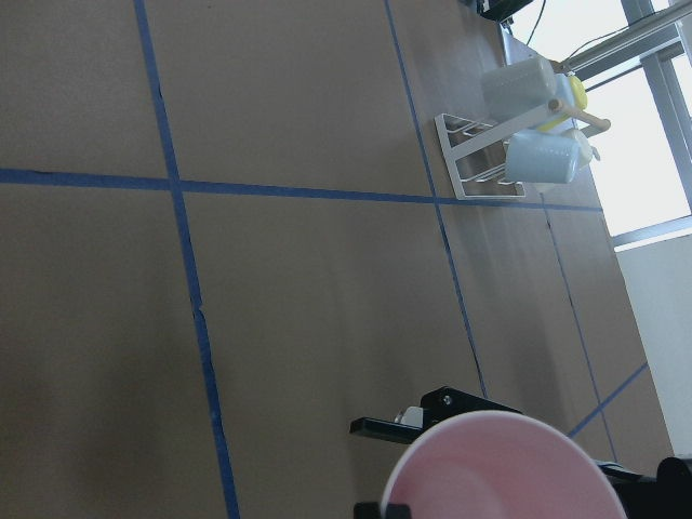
(1) Estimate the physical length of the light blue cup at (542, 157) from the picture. [inches] A rough figure will do. Just the number.
Solution: 4
(2) What's the z-distance of the light blue cup at (542, 157) from the camera (inches)? A rough figure will do. Just the number.
Solution: 26
